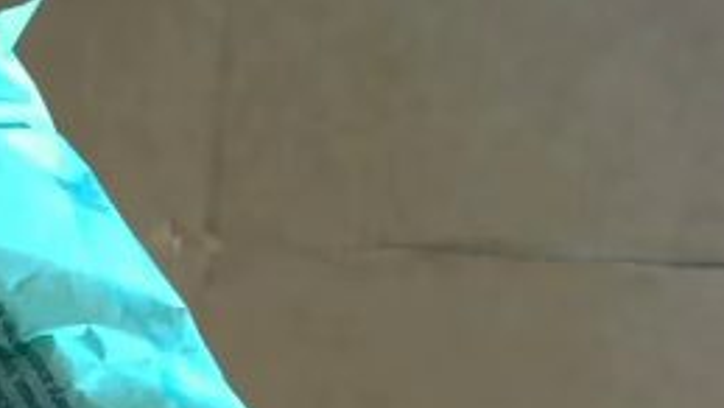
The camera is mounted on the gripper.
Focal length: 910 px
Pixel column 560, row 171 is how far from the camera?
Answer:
0.221 m
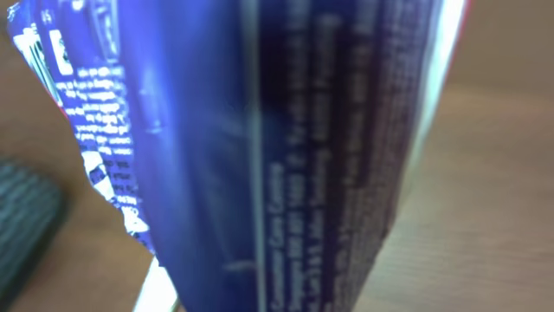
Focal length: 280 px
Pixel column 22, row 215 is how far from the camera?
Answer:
0.528 m
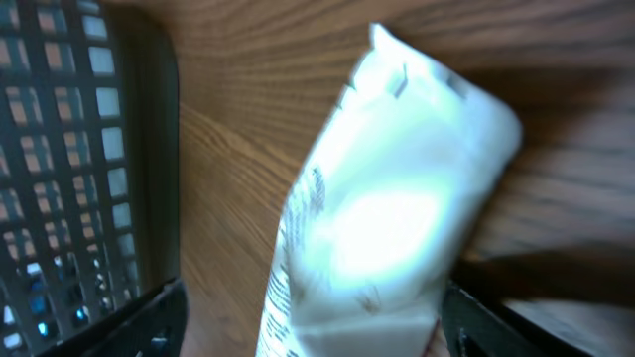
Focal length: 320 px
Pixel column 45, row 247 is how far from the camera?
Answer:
0.248 m
